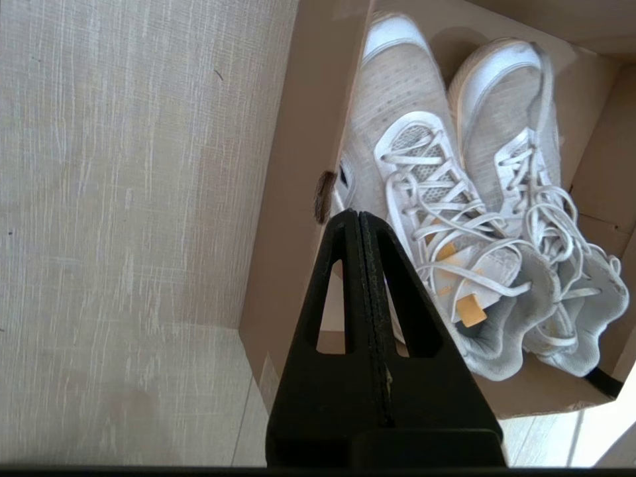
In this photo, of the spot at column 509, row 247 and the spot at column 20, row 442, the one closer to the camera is the spot at column 509, row 247.
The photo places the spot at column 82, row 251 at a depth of 0.31 m.
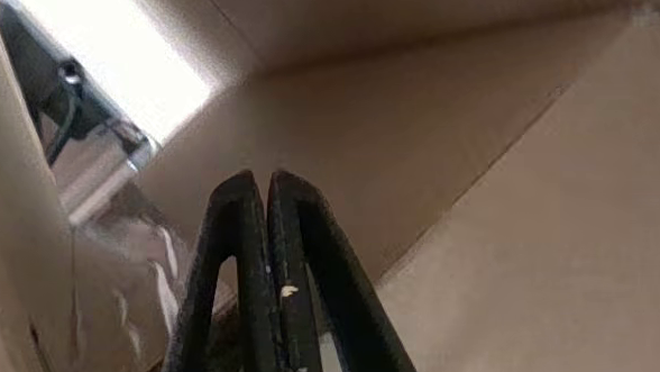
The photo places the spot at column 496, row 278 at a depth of 0.15 m.
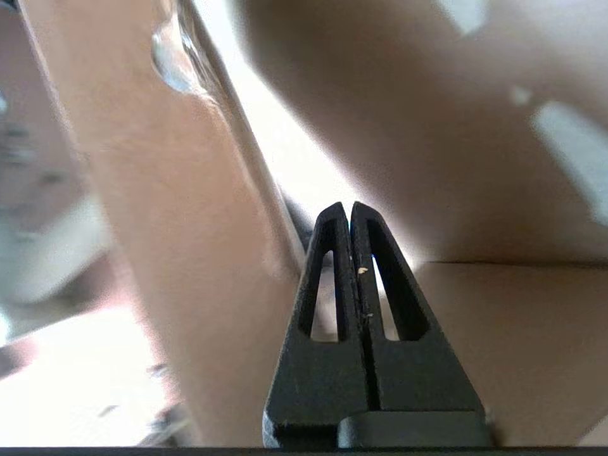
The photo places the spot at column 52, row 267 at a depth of 1.11 m.
